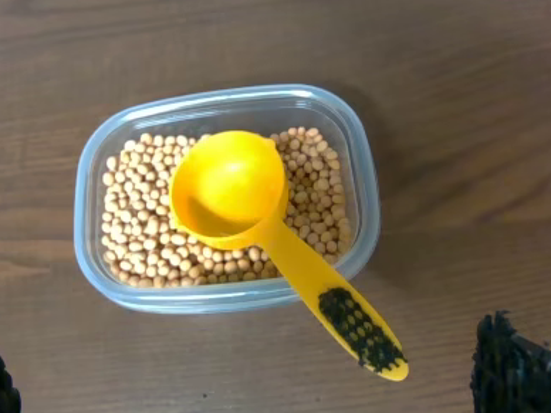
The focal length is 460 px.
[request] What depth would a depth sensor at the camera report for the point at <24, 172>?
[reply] 13.1 inches.
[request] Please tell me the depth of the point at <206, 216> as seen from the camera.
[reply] 10.3 inches.
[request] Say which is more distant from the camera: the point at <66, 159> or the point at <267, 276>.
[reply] The point at <66, 159>.
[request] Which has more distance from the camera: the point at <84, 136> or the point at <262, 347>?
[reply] The point at <84, 136>.
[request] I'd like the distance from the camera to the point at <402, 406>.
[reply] 10.6 inches.
